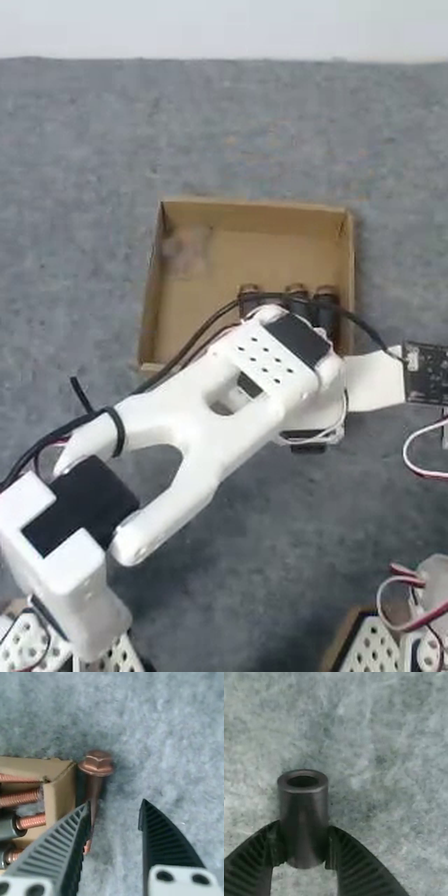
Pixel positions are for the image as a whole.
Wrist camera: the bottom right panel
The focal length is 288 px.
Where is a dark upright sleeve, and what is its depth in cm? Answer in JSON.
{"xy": [302, 814], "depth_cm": 10.4}
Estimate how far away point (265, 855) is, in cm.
10.2
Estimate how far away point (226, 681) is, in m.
0.108
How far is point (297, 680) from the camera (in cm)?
10.8
